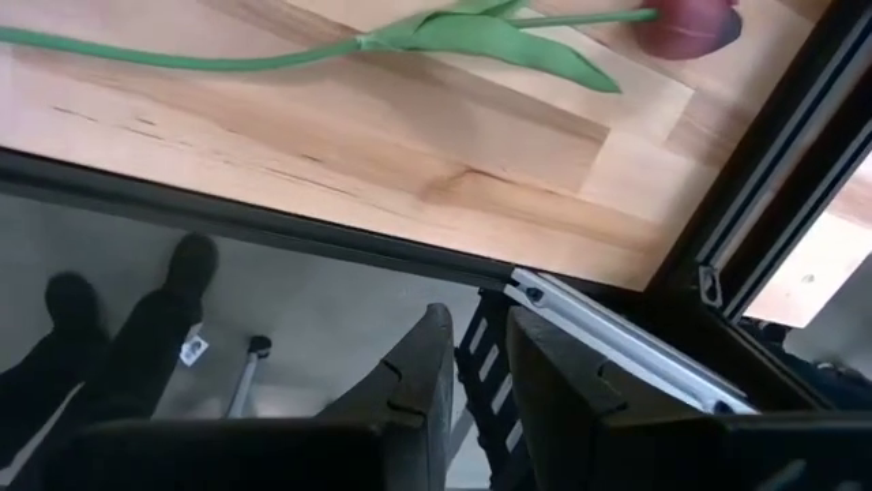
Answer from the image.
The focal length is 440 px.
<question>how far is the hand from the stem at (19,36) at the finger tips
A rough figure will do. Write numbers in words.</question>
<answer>Twenty-one centimetres</answer>
